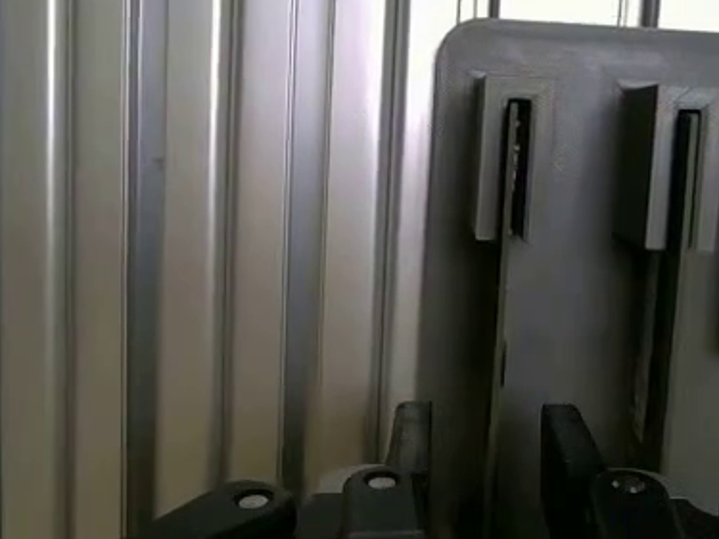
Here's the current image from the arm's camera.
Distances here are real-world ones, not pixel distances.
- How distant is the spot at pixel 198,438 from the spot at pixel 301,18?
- 11.0 centimeters
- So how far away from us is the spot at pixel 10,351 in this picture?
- 20.1 centimeters
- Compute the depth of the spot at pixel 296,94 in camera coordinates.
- 18.8 centimeters
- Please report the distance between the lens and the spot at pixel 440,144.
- 18.3 centimeters
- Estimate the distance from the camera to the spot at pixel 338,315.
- 19.5 centimeters
